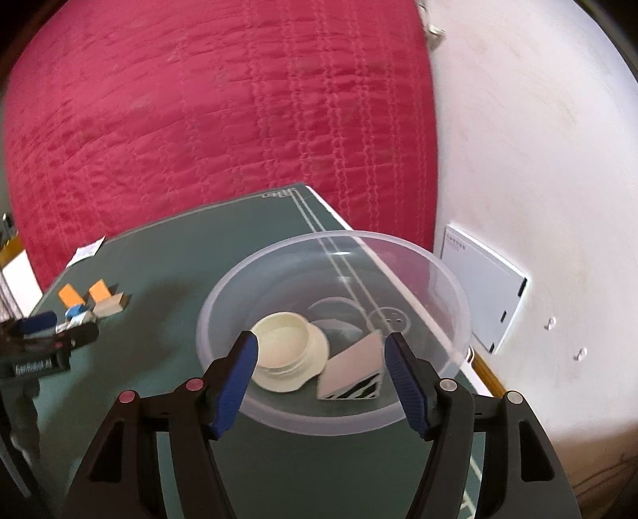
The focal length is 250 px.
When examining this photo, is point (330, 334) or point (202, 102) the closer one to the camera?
point (330, 334)

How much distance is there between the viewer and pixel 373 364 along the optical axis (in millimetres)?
134

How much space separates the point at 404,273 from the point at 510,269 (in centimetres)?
56.4

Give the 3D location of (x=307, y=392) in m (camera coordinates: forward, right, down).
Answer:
(0.157, -0.008, 0.094)

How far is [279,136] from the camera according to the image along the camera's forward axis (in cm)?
62.9

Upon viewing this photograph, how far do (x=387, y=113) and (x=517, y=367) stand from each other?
920 mm

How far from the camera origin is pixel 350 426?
0.344 feet

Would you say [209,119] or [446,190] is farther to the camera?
[446,190]

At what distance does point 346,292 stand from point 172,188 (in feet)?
2.037

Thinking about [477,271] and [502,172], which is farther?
[477,271]

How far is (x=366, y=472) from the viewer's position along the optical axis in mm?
103

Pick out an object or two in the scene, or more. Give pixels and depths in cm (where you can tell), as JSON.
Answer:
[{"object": "clear plastic bowl", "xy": [380, 418]}, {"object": "white panel", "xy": [479, 291], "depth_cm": 72.3}]

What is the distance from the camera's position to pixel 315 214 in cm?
44.8

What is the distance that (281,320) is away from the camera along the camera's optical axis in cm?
18.6

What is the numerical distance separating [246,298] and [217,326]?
0.172 feet

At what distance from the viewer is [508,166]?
507 mm

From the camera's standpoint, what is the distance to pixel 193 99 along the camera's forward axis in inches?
20.02

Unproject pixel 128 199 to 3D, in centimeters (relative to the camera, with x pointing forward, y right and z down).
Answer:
(56.6, -57.1, -18.8)
